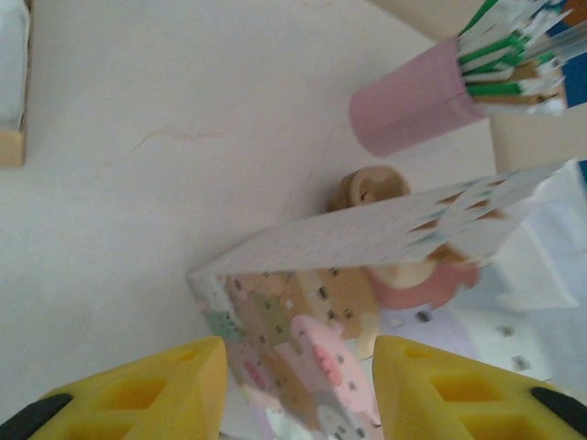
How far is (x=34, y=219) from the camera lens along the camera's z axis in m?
0.265

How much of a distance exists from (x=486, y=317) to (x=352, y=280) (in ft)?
0.181

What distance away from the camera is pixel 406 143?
47.6 centimetres

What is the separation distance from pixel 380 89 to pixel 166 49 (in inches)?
10.30

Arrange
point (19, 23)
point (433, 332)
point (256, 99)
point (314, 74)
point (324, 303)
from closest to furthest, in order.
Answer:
point (433, 332) < point (324, 303) < point (19, 23) < point (256, 99) < point (314, 74)

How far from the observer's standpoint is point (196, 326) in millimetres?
324

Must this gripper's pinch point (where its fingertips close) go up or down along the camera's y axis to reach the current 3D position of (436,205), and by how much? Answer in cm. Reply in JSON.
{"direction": "up", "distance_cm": 4.2}

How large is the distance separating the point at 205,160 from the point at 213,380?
299 mm

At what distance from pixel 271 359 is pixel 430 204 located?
154 mm

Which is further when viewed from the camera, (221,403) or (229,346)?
(229,346)

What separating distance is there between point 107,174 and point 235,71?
0.595 ft

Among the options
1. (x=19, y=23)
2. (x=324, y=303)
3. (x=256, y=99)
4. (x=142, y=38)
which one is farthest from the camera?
(x=256, y=99)

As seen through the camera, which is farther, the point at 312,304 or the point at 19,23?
the point at 19,23

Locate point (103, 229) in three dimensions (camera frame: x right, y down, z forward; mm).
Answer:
(-155, 8, 291)

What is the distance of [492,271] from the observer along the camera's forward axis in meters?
0.128

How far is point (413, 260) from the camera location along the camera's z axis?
136 mm

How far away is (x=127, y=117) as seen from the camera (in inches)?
12.51

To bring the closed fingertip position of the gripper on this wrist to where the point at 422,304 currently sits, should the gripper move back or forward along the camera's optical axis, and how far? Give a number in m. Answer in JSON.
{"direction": "forward", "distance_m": 0.050}

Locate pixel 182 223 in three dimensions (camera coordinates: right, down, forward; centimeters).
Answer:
(-10.2, 0.3, 33.3)

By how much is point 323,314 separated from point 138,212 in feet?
0.658

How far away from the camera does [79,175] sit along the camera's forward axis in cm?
28.7

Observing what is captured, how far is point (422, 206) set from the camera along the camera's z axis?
207mm

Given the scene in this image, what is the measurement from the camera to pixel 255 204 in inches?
15.07

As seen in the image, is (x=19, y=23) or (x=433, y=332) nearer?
(x=433, y=332)

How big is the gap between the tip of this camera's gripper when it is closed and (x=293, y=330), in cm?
12.8

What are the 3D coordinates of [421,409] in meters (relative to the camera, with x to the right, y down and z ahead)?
(0.021, 0.032, 0.060)

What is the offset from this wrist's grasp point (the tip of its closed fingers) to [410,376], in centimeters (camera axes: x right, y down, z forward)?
(2.1, -0.5, -2.5)
